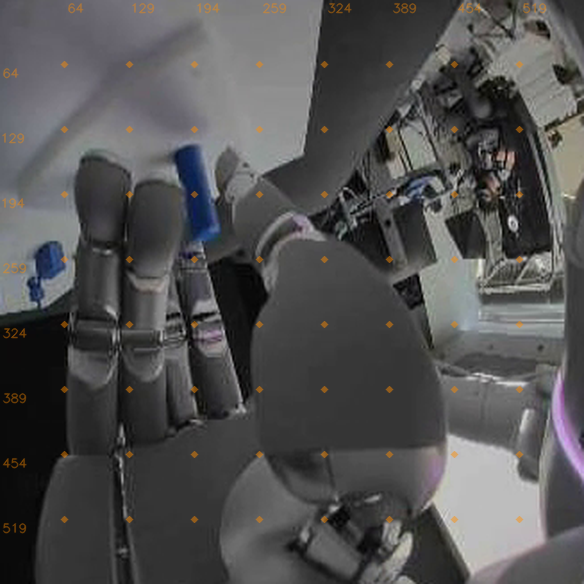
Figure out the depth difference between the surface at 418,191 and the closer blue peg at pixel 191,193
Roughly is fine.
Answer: About 123 cm
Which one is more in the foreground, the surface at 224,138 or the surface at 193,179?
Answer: The surface at 193,179
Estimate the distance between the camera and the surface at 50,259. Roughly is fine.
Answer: About 11 cm
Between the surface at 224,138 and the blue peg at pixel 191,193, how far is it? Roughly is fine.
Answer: About 5 cm
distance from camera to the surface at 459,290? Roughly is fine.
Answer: About 288 cm
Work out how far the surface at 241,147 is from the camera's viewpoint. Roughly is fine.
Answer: About 16 cm
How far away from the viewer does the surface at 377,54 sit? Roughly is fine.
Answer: About 13 cm
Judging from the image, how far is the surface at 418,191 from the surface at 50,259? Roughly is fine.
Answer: About 162 cm
